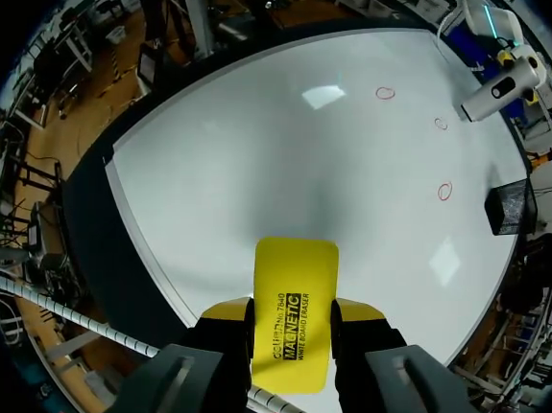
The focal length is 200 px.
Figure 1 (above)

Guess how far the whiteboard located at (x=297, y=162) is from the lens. Relative to the camera, the whiteboard located at (x=297, y=162) sits at a depth of 21 centimeters.
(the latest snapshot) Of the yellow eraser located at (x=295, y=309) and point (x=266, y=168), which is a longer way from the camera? As for the yellow eraser located at (x=295, y=309) and point (x=266, y=168), the farther away is point (x=266, y=168).
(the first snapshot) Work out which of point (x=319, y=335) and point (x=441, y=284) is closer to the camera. Comparing point (x=319, y=335) and point (x=441, y=284), the smaller distance from the camera belongs to point (x=319, y=335).
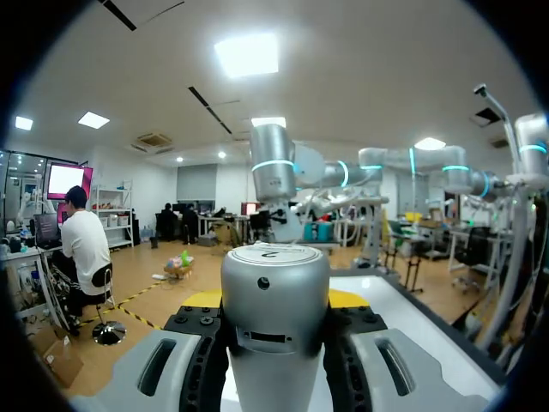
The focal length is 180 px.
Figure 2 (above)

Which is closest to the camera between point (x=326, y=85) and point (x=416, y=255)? From the camera's viewpoint, the closer of point (x=326, y=85) and point (x=416, y=255) is point (x=326, y=85).
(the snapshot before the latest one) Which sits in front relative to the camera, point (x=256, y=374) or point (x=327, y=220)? For point (x=256, y=374) versus point (x=327, y=220), closer to the camera is point (x=256, y=374).
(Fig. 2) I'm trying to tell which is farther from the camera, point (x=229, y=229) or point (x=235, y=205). Of point (x=229, y=229) and point (x=235, y=205), the one farther from the camera is point (x=235, y=205).
